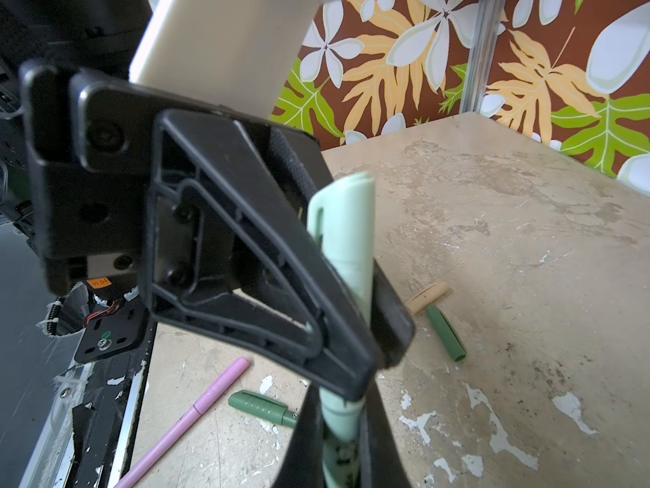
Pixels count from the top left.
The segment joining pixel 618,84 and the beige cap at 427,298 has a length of 47 centimeters.
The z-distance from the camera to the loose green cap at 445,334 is 28 centimeters.
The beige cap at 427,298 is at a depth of 31 centimeters.
